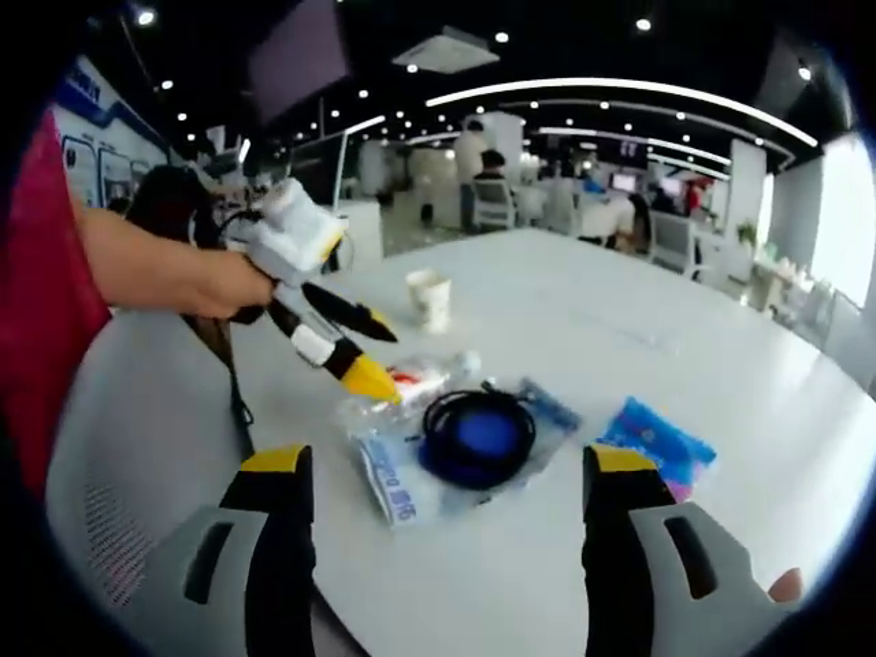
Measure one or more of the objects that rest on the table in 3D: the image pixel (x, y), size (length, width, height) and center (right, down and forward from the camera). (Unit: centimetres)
1. white blue plastic packet: [407, 494], [21.8, 11.3, 2.4], [3.5, 11.7, 26.1] cm

